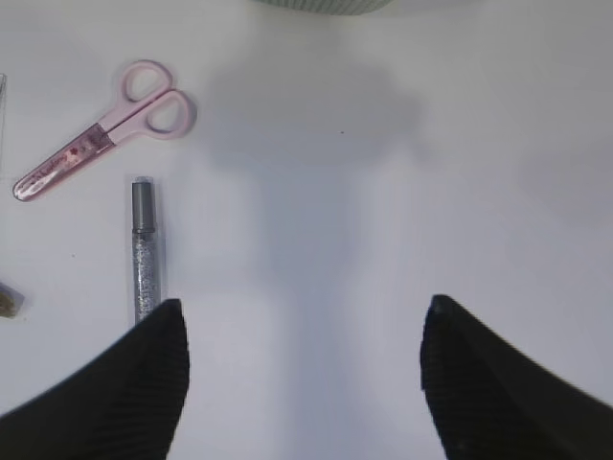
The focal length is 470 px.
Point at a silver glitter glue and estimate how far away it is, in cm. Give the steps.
Location: (146, 263)
Edges: (133, 250), (157, 249)
Size in pixels = √((157 − 133)² + (250 − 249)²) = 24 px
Physical size ≈ 1.5 cm
Depth = focal length × physical size ÷ size in pixels = 470 × 1.5 ÷ 24 = 29.4 cm
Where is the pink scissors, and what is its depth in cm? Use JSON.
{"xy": [126, 120], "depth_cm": 30.5}
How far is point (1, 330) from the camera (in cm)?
30.3
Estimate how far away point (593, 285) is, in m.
0.347
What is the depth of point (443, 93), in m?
0.333
